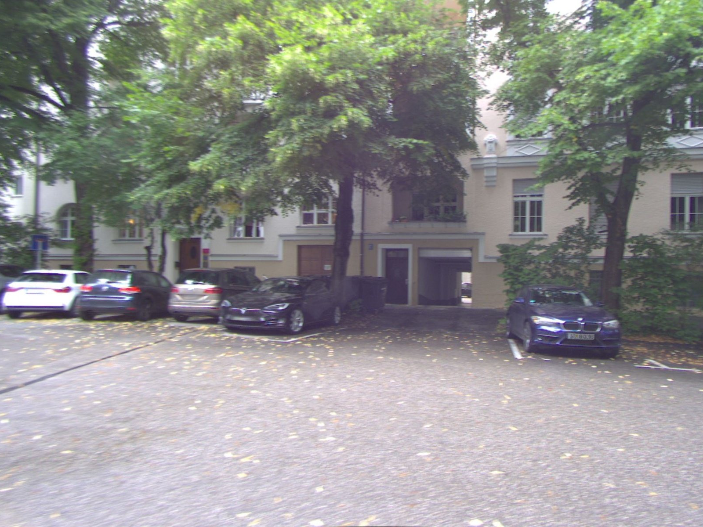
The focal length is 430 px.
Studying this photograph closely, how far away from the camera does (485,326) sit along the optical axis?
13.3 m

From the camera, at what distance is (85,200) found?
14.5m

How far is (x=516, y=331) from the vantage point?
982 cm

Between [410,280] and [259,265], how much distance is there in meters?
7.89

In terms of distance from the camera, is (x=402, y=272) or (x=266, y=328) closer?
(x=266, y=328)

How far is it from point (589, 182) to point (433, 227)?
27.3 feet

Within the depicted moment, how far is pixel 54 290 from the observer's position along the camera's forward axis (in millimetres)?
13122

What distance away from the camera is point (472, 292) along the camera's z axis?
19137 millimetres

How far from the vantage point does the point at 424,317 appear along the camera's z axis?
580 inches

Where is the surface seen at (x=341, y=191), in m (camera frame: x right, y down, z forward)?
(-0.32, -2.34, 14.76)

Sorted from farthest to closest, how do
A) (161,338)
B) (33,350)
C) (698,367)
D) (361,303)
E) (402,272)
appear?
(402,272), (361,303), (161,338), (33,350), (698,367)

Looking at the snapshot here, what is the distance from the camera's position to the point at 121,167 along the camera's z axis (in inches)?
541

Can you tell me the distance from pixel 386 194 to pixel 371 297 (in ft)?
21.0

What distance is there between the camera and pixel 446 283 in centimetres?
2896

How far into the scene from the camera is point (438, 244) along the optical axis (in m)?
19.6

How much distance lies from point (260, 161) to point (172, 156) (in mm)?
3505

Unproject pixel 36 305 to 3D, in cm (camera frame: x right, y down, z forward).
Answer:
(-891, 113, 1295)

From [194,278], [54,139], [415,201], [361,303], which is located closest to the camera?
[194,278]

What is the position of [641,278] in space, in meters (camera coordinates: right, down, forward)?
(8.10, 0.40, 11.53)

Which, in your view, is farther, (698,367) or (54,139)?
(54,139)

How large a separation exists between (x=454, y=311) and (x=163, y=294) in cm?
998

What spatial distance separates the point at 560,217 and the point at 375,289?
8835 mm

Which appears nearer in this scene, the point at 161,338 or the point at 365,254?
the point at 161,338
